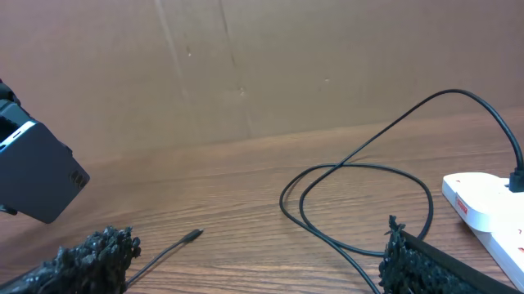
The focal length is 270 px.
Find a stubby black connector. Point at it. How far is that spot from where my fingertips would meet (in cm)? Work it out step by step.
Where the fingertips would meet: at (259, 243), depth: about 9.5 cm
Stubby black connector: at (517, 175), depth: about 26.6 cm
Ahead = object depth - fingertip depth = 26.6 - 9.5 = 17.1 cm
Right of the fingertips: about 26.1 cm
Down from the fingertips: about -0.4 cm
Straight-line distance = sqrt(ahead^2 + right^2 + down^2) = sqrt(17.1^2 + 26.1^2 + (-0.4)^2) = 31.2 cm
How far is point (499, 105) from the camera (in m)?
0.535
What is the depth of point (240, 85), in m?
0.613
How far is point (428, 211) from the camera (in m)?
0.329
